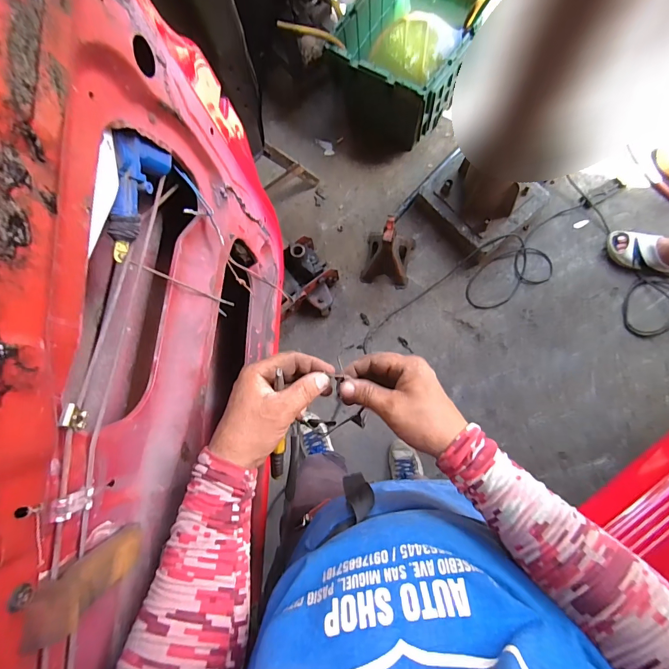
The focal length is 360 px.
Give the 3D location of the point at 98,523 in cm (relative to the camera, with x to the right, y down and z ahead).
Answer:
(-18.8, 15.2, 29.3)

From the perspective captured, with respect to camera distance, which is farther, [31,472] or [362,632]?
[362,632]

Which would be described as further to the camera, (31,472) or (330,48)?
(330,48)

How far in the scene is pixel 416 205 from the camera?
1482mm

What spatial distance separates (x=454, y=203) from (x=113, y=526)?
4.609ft

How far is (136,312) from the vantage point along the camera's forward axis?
0.432 meters

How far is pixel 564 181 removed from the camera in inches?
58.35

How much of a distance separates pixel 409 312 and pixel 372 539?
1.156 metres

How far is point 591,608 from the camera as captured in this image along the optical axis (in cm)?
25.2

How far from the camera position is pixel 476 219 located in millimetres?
1334

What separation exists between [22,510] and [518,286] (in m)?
1.501

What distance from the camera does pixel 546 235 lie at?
4.730 feet

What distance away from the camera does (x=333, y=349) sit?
1398mm

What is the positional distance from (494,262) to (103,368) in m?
1.376

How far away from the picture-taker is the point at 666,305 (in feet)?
4.311

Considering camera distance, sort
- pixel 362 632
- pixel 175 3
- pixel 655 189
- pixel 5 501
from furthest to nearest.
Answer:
pixel 655 189 → pixel 175 3 → pixel 362 632 → pixel 5 501

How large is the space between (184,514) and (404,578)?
18.6 centimetres

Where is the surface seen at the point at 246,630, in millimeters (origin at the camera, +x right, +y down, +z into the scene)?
(-74, 250, 300)

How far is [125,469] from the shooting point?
32.8cm

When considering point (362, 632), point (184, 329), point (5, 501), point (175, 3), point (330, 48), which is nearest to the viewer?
point (5, 501)

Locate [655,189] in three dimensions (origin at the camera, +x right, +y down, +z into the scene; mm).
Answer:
(1339, -601, 1483)

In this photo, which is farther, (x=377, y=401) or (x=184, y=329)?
(x=184, y=329)

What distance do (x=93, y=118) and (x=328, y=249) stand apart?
1.261 m
